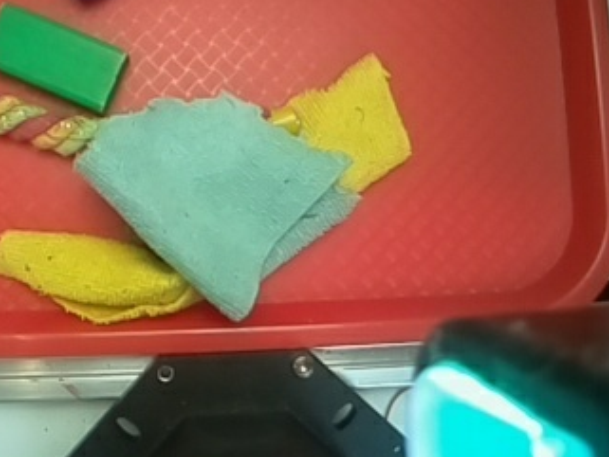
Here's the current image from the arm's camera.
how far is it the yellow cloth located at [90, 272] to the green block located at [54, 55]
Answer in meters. Straight line: 0.098 m.
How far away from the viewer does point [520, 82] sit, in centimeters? It's roughly 31.6 cm from the lens.
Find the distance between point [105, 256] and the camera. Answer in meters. 0.266 m from the camera.
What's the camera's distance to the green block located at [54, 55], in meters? That's 0.262 m.
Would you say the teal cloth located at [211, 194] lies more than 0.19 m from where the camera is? yes
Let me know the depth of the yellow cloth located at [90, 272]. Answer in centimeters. That's 26.4 cm.
